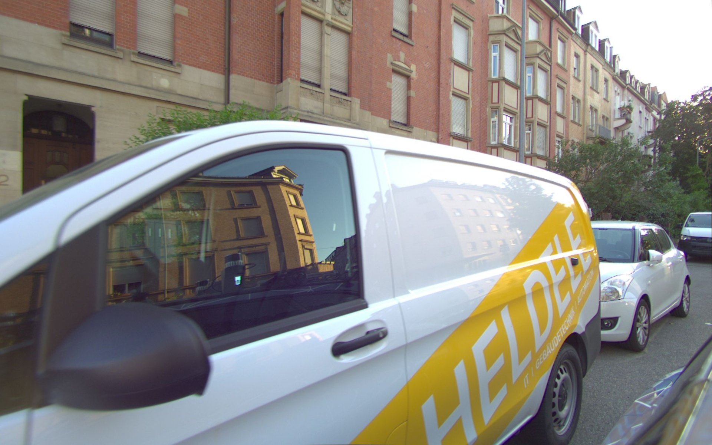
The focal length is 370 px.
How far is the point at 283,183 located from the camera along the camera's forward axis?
4.13 ft

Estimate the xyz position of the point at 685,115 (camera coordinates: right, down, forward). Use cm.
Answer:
(3074, -913, 3383)

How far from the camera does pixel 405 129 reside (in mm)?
1643

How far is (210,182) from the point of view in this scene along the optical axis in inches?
42.6

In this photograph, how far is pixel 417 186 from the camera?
165cm

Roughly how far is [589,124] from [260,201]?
35.9 meters

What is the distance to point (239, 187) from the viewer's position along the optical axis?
3.76ft

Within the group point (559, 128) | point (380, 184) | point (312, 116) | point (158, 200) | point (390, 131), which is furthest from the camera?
point (559, 128)

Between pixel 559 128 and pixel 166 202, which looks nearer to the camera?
pixel 166 202

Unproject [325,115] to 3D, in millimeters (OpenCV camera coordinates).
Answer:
(-92, -353, 1314)

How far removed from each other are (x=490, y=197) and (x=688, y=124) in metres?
46.9

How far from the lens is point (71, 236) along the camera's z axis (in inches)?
78.8

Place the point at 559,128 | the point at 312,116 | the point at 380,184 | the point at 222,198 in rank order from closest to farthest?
the point at 222,198 → the point at 312,116 → the point at 380,184 → the point at 559,128

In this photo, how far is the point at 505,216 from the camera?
1.82 m

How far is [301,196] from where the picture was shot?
1.36 meters

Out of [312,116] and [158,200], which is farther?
[312,116]

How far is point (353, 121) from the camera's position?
1444 millimetres

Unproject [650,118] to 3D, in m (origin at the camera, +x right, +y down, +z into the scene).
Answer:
(36.79, -11.78, 45.17)

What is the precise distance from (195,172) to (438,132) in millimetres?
1054

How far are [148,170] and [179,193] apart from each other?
106 mm

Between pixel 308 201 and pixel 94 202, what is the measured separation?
1487 mm

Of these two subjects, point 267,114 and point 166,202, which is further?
point 267,114

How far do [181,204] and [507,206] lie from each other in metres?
1.79
